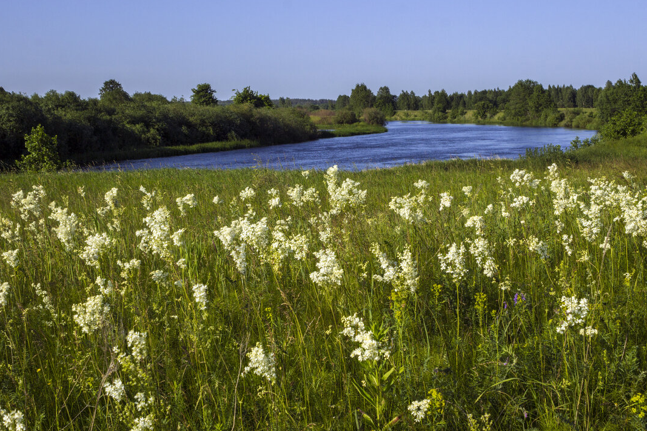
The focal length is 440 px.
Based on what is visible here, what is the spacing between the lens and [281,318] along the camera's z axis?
3.02 metres

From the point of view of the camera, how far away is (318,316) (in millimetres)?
3157

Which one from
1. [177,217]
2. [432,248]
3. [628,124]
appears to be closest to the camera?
[432,248]

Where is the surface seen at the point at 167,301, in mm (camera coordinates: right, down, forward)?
(-1071, 592, 3070)

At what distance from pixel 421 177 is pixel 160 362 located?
10000 mm

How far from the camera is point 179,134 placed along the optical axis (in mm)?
47941

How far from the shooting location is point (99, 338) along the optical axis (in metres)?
2.75

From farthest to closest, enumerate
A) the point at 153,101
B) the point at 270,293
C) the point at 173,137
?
the point at 153,101 → the point at 173,137 → the point at 270,293

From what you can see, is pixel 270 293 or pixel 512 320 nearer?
pixel 512 320

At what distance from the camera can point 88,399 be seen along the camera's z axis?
8.06 feet

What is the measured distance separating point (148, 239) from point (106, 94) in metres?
61.4

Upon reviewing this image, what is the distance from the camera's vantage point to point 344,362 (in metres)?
2.42

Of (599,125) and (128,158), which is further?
(599,125)

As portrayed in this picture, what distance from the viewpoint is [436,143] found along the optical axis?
45.9 metres

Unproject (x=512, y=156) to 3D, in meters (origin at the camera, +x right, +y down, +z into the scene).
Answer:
(12.13, -3.81, 28.14)

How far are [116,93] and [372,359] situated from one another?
65745mm

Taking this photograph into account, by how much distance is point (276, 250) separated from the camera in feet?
9.75

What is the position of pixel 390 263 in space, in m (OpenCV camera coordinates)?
(0.42, 0.30, 2.74)

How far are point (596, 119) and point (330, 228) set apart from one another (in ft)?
281

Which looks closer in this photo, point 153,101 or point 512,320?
point 512,320

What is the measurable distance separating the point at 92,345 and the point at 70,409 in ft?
1.38

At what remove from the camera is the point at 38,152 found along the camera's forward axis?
18256mm

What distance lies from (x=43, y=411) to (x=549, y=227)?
4539mm
